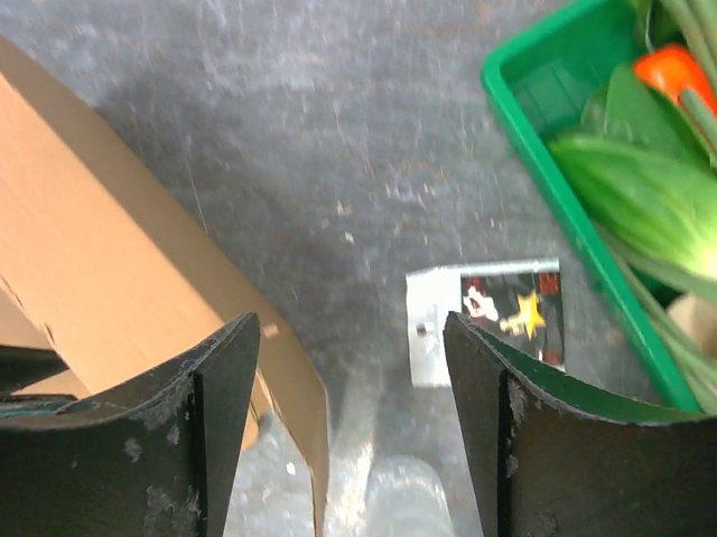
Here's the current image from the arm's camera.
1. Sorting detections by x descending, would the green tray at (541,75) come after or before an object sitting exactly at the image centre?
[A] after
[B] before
B
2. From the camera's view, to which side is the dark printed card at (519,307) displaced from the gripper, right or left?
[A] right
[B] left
A
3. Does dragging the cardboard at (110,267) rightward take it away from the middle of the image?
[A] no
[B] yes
A
